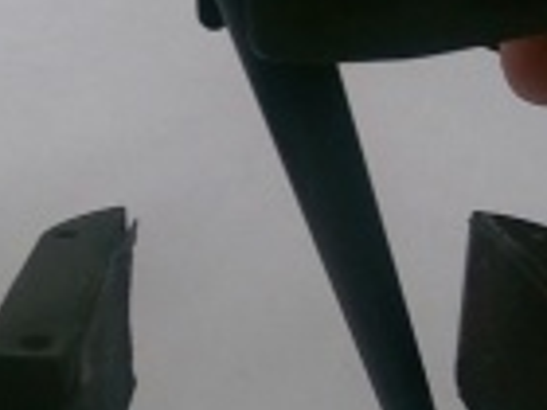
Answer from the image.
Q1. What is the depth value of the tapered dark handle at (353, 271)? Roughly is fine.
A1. 9 cm

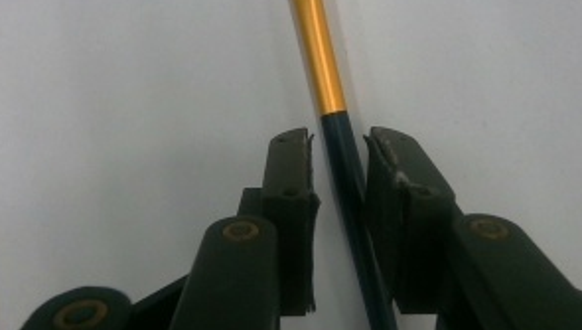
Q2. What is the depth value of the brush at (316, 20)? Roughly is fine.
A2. 11 cm

